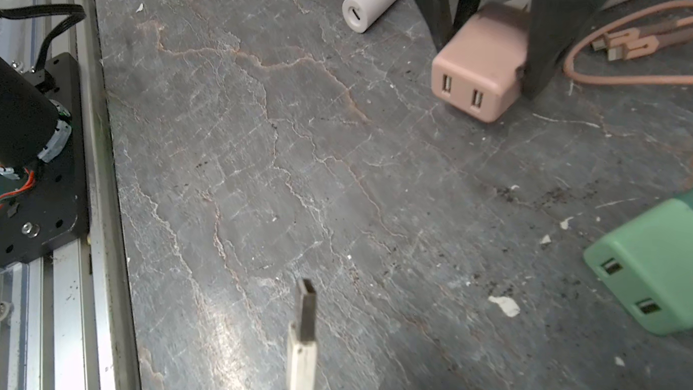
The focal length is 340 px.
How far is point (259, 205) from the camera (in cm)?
21.7
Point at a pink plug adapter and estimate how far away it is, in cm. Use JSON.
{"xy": [476, 68], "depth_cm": 16.7}
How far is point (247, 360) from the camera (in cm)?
18.0
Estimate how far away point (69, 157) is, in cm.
26.6
